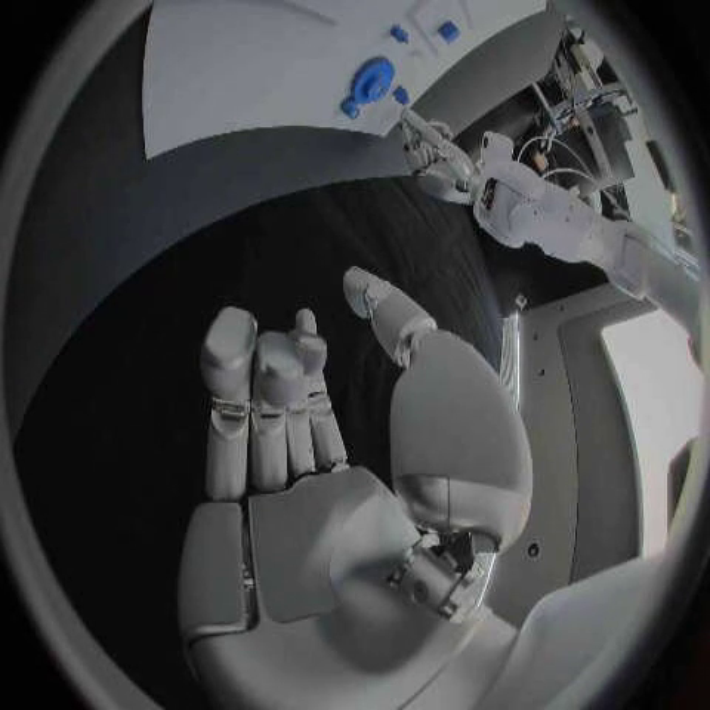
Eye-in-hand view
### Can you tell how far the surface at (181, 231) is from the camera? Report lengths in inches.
7.3

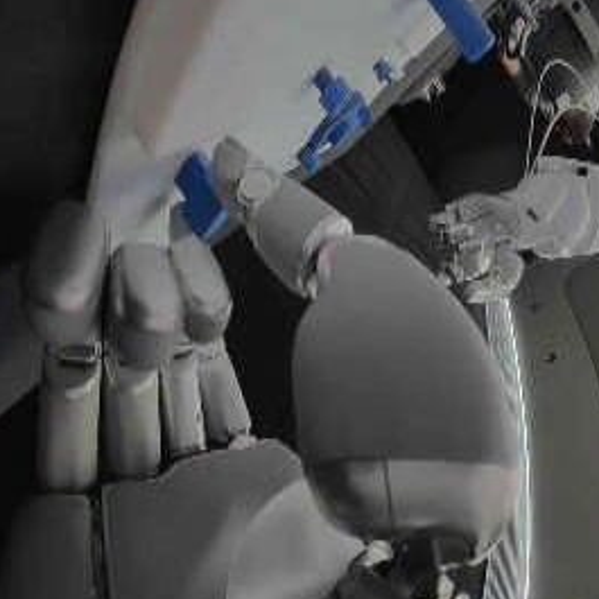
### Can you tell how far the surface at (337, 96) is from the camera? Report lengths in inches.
4.0

